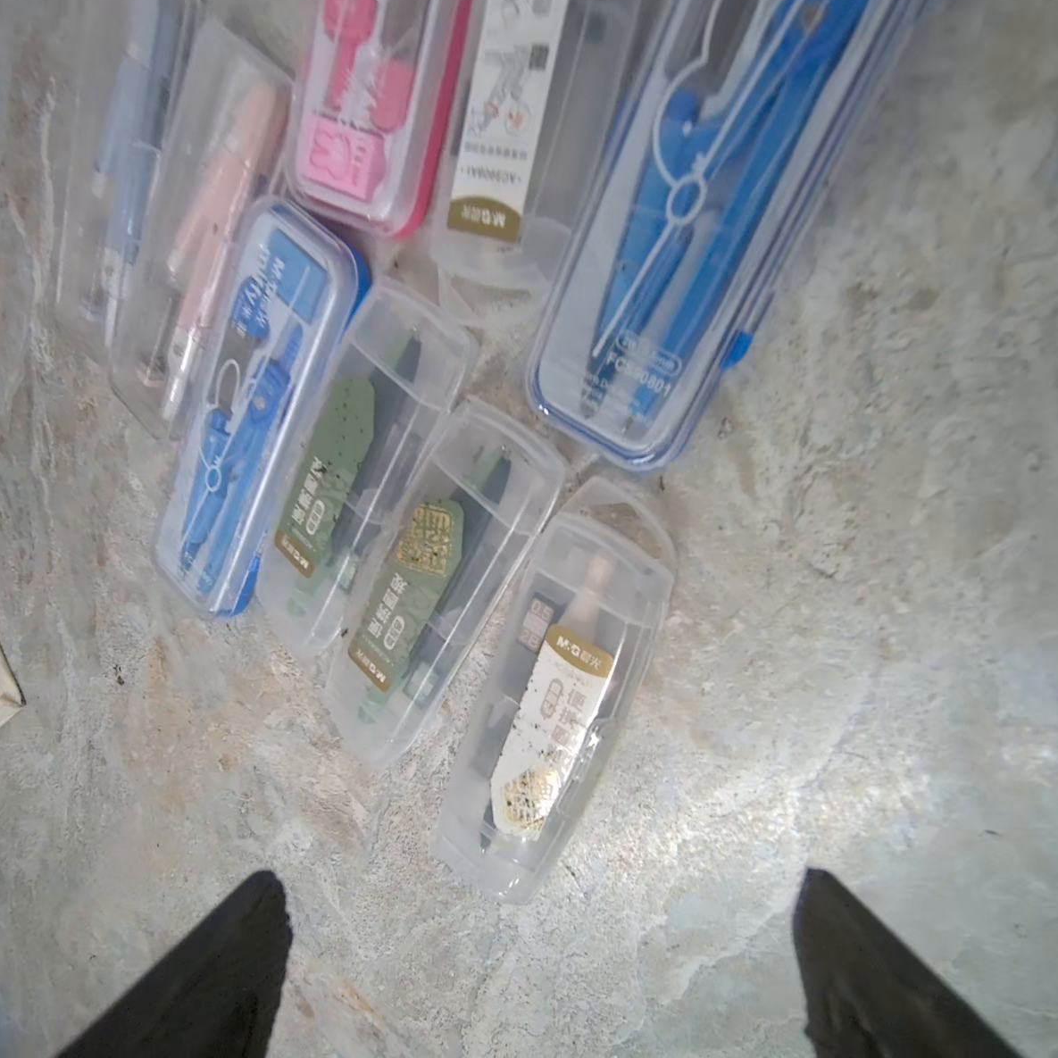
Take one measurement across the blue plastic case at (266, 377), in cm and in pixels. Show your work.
Real size ≈ 15.7 cm
Edges: (195, 608), (315, 220)
Size in the image = √((315 − 195)² + (608 − 220)²) = 406 px
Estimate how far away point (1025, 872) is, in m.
0.153
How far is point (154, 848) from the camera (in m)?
0.340
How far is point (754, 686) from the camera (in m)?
0.176
